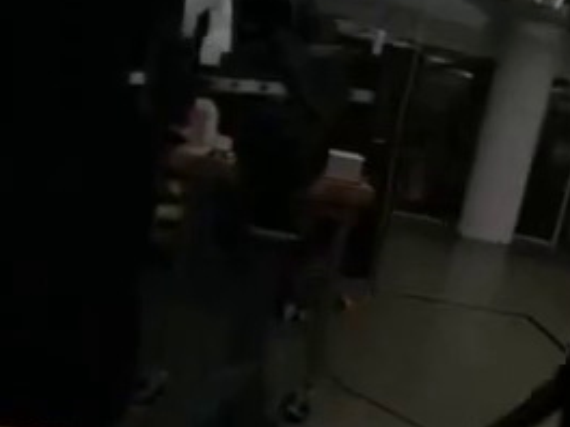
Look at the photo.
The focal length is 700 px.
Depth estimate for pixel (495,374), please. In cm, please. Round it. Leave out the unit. 353
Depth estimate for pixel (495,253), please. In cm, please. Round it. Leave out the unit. 535
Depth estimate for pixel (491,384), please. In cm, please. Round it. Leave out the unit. 338
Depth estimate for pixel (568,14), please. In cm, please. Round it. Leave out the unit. 545
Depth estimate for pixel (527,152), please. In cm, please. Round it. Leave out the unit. 548
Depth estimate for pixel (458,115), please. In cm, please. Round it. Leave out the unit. 551
